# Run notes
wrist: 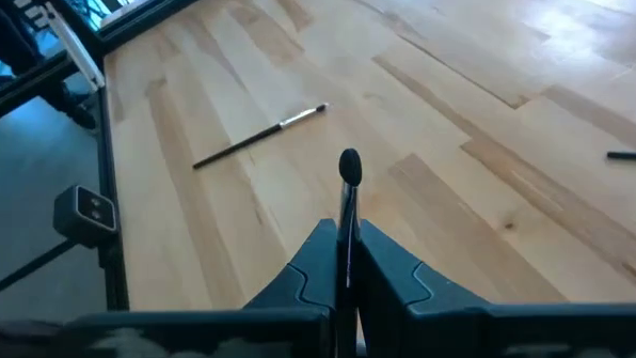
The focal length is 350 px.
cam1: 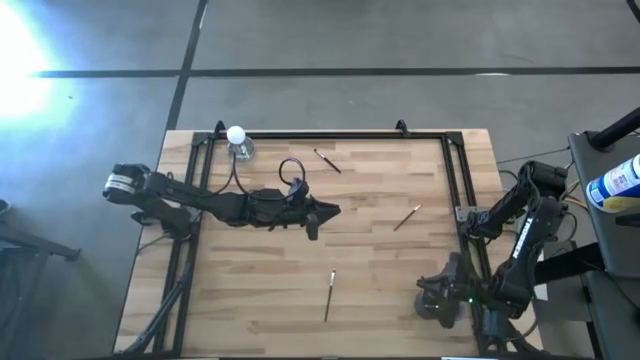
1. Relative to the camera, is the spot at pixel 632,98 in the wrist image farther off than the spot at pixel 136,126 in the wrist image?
No.
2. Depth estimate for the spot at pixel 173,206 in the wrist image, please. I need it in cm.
It's 35 centimetres away.
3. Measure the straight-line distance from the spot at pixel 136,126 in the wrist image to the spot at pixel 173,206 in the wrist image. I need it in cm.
Straight line: 17 centimetres.
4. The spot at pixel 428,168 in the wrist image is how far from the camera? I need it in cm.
It's roughly 28 centimetres from the lens.
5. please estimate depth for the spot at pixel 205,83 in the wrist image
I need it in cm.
Maybe 46 centimetres.
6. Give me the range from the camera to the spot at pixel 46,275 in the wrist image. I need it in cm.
The spot at pixel 46,275 in the wrist image sits about 155 centimetres away.
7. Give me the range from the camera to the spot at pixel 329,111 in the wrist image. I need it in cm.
Depth: 36 centimetres.
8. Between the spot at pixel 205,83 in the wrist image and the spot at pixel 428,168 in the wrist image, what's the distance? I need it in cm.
Close to 32 centimetres.
